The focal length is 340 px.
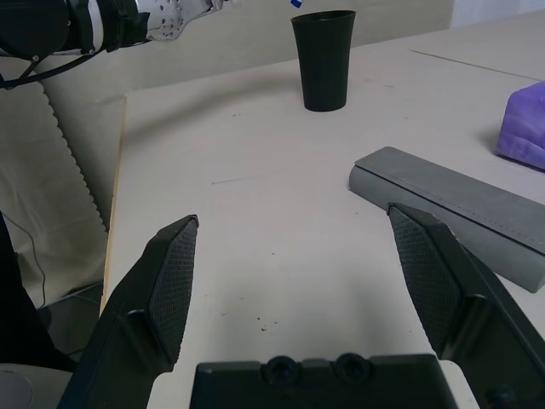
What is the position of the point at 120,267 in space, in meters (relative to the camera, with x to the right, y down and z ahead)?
(-0.115, 0.049, 0.259)

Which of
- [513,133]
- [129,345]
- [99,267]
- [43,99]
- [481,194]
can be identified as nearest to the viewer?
[129,345]

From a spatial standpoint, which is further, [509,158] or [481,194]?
[509,158]

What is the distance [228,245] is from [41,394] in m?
0.254

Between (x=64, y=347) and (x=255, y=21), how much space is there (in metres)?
1.209

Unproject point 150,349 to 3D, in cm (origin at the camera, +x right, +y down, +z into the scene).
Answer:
(-3.0, 3.8, 8.6)

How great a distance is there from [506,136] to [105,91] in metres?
1.020

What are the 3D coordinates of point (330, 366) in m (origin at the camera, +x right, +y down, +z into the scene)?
(0.012, 0.030, 0.062)

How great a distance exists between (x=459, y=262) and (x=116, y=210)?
31.1 cm

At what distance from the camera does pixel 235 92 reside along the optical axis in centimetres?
59.5

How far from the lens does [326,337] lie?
7.54 inches

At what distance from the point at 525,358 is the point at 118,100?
112.9 centimetres

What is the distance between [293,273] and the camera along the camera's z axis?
23.5cm

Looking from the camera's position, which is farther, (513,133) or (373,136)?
(373,136)

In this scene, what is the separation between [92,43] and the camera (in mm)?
321

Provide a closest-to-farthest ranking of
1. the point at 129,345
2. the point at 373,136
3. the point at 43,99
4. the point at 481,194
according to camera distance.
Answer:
1. the point at 129,345
2. the point at 481,194
3. the point at 373,136
4. the point at 43,99

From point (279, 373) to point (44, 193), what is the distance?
1.197 m

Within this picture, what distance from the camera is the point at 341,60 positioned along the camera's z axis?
1.443 ft

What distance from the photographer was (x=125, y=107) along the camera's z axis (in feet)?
1.962

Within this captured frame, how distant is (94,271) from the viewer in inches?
49.86

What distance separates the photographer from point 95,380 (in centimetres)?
6.5

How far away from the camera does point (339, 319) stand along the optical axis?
201mm

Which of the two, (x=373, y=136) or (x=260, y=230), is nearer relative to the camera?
(x=260, y=230)
